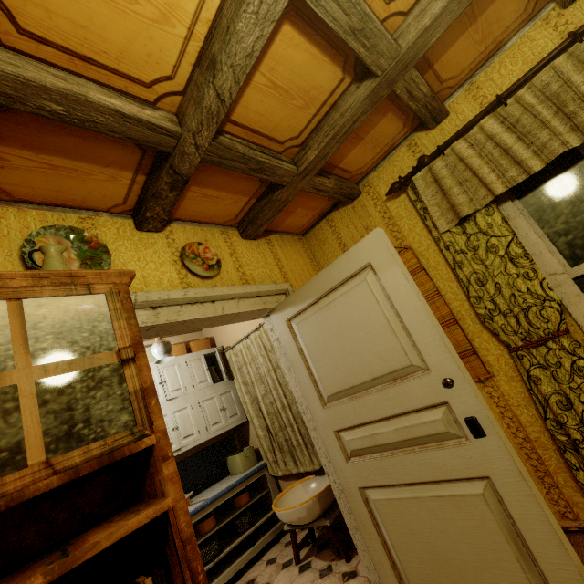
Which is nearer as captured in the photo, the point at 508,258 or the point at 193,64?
the point at 193,64

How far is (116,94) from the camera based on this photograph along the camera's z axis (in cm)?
125

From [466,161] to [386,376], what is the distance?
4.96 ft

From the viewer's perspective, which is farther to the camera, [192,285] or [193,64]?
[192,285]

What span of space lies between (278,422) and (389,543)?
6.27 ft

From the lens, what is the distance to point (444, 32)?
1.66m

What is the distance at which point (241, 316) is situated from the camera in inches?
85.4

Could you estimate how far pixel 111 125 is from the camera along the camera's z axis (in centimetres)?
127

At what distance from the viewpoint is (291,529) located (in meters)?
2.82

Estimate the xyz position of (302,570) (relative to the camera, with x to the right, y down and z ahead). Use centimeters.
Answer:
(10, 256, 269)

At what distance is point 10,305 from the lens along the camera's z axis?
93 centimetres

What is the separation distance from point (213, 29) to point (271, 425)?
11.7 feet

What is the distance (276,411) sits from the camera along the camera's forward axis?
359 cm

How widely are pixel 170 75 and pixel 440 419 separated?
2.10m

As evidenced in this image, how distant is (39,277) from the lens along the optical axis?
101 cm

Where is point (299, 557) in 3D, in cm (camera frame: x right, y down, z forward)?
(8, 258, 284)

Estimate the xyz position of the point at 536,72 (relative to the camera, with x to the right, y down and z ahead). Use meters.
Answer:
(1.44, -1.30, 1.73)

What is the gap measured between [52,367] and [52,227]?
98cm

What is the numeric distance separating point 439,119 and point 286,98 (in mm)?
1256

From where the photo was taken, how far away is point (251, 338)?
3.83 m

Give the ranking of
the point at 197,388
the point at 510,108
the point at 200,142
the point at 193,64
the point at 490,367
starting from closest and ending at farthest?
the point at 193,64, the point at 200,142, the point at 510,108, the point at 490,367, the point at 197,388

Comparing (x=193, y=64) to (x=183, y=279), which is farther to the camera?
(x=183, y=279)

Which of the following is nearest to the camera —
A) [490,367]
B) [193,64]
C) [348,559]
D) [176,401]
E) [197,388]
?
[193,64]
